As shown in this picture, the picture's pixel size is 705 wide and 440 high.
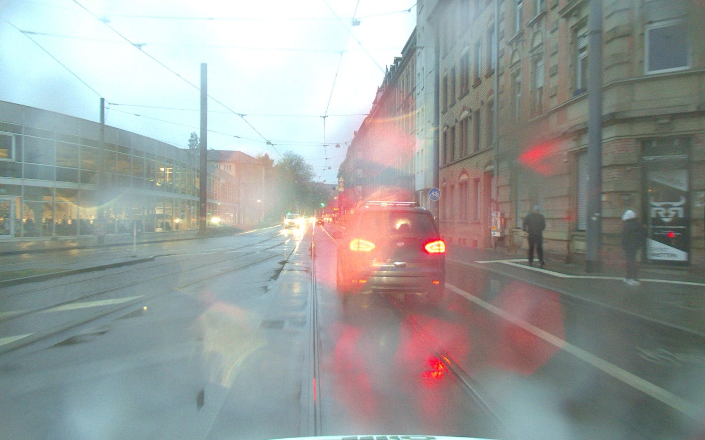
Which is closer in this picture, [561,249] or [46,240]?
[561,249]

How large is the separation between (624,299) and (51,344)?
31.7ft

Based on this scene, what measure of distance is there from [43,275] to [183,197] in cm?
4014

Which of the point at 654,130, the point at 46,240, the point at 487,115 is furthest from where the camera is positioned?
the point at 46,240

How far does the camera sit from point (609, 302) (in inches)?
424

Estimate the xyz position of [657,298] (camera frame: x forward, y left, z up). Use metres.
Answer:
(11.30, -5.71, -1.49)

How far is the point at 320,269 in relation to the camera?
9.52 meters

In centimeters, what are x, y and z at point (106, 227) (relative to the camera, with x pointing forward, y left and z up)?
(3367, 1428, -62)

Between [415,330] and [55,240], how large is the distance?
31.2m

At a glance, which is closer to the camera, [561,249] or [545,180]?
[561,249]

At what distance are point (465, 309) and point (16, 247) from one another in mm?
30120

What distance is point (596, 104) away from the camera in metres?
15.4

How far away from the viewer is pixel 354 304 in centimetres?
964

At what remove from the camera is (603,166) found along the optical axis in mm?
16080

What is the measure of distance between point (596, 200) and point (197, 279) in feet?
33.5

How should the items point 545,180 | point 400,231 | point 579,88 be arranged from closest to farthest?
point 400,231 < point 579,88 < point 545,180

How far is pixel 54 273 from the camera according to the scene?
15211 mm

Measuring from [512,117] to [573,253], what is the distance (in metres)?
8.02

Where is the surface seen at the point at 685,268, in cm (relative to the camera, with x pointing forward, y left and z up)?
(1467, -810, -123)

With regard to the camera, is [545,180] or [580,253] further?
[545,180]

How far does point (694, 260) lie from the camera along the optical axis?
14709mm

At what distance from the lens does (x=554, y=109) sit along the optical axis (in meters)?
19.6

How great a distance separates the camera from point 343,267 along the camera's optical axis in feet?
31.4
